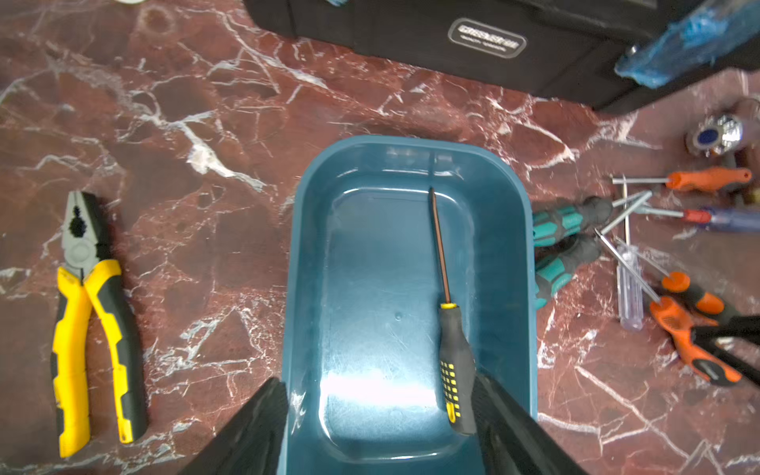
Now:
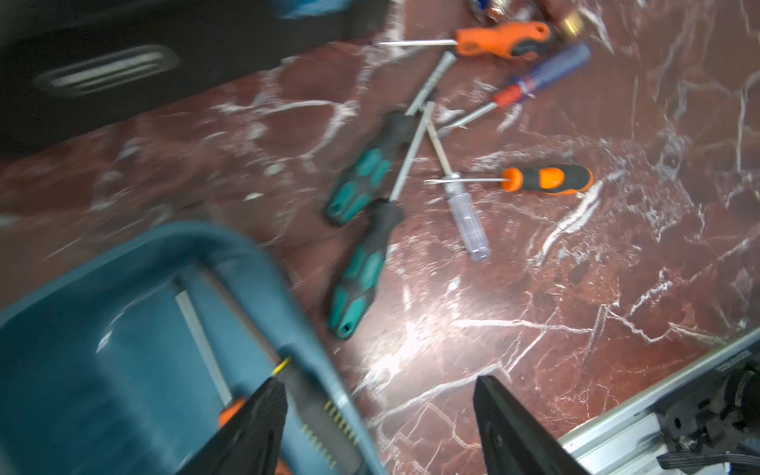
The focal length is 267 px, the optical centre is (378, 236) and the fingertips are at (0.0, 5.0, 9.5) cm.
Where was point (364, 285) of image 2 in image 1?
[552, 292]
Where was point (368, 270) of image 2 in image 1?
[558, 283]
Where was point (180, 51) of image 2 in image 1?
[523, 51]
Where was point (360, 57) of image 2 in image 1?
[597, 127]
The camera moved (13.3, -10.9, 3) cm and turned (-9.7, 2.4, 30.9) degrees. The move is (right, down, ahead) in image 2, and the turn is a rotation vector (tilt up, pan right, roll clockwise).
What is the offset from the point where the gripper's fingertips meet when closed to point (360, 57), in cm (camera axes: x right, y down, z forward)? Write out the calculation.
Match in image 1: (597, 127)
Lens distortion: small
Corrected for the turn = (597, 127) rotated by (9.7, -2.4, -30.9) degrees = (499, -32)
Disparity in x = 499 − 360 = 139 px
Pixels from centre = 499 − 378 = 121 px
Depth = (focal length × move right − pixels from centre × move ahead) ÷ disparity = (267 × 13.3 − 121 × 3) ÷ 139 = (3551.1 − 363) ÷ 139 = 3188.1 ÷ 139 = 22.9 cm
Right of the camera ≈ -1.6 cm
Down from the camera ≈ -14.4 cm
Offset = (right, down, depth) − fingertips = (-1.6, -14.4, 22.9) − (0.0, 5.0, 9.5) = (-1.6, -19.4, 13.4) cm
If I closed now, would that point be between the fingertips? no
